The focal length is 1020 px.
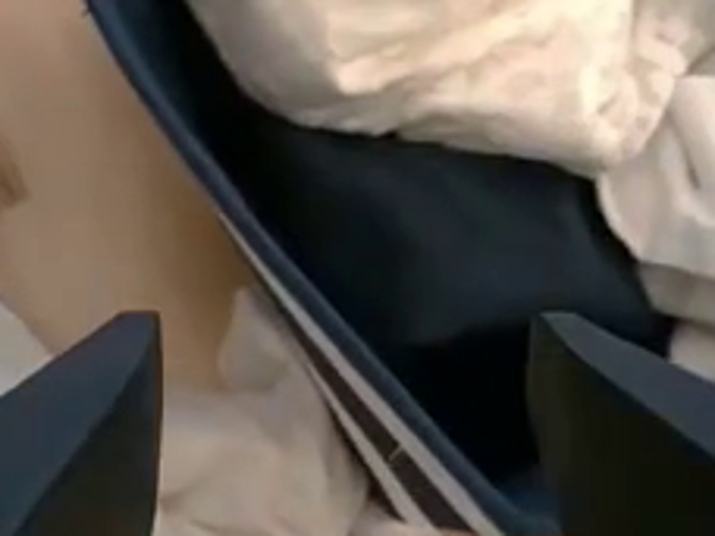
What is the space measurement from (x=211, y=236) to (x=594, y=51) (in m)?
0.249

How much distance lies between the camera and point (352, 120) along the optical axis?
13.45 inches

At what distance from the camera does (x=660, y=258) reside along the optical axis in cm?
35.7

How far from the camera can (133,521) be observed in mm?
92

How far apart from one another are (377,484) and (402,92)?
20.7cm

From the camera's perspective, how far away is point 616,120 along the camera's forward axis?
351mm

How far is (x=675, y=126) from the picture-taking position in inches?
14.46

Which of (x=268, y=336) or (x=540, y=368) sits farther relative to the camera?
(x=268, y=336)

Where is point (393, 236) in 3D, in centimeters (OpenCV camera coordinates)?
(1.1, -1.1, 33.1)

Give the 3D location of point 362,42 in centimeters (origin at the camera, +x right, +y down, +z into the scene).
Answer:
(0.1, -7.3, 32.5)

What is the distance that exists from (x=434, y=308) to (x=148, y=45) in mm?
122

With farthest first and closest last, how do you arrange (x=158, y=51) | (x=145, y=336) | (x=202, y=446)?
(x=202, y=446) > (x=158, y=51) > (x=145, y=336)

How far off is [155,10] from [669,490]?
315 mm

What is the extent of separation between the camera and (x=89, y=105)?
54.9 centimetres

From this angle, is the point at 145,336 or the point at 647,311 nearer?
the point at 145,336

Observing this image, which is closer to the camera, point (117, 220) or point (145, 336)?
point (145, 336)

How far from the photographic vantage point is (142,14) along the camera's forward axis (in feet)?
1.101

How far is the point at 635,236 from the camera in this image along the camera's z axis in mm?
359

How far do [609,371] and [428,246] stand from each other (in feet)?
0.788

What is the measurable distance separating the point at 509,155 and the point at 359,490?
18.5 centimetres

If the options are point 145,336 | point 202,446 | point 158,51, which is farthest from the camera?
point 202,446

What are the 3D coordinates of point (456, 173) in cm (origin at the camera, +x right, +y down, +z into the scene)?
(3.2, -3.2, 34.6)

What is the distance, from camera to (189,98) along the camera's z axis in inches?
14.10
